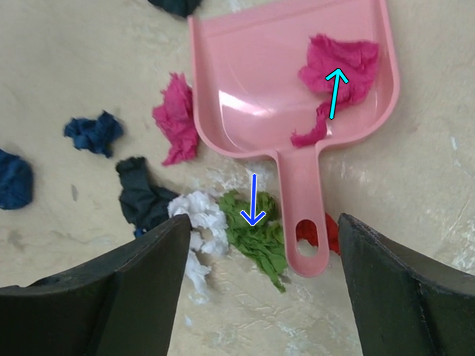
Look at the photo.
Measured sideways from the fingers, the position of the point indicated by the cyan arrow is 5 centimeters to the right.
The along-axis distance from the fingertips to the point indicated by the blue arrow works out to 5 centimeters.
